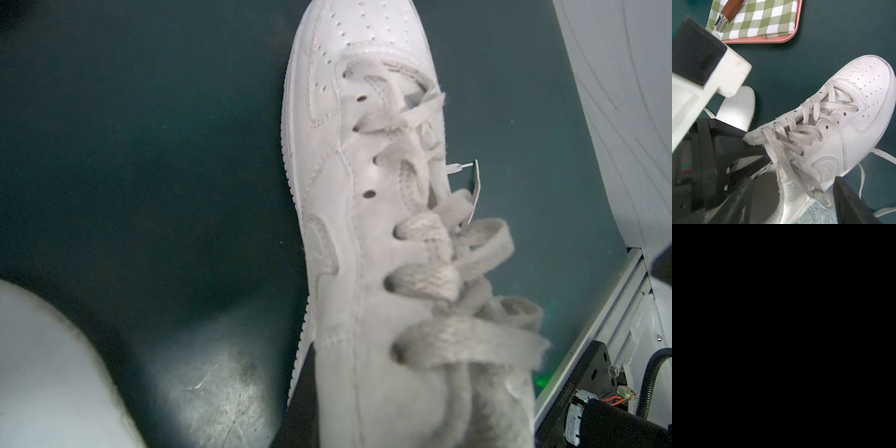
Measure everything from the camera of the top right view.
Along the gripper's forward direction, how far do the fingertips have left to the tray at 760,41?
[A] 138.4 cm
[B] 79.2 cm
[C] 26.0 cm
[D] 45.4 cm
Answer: [C] 26.0 cm
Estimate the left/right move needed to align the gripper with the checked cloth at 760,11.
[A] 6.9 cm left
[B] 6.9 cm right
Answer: [A] 6.9 cm left
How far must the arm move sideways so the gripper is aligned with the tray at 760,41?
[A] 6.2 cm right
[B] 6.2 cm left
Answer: [B] 6.2 cm left
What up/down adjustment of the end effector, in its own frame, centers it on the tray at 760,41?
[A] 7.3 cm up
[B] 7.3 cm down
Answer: [A] 7.3 cm up
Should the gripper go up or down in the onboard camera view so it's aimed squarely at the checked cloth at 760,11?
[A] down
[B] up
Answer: [B] up
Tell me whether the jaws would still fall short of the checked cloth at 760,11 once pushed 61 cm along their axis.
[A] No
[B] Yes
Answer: [A] No
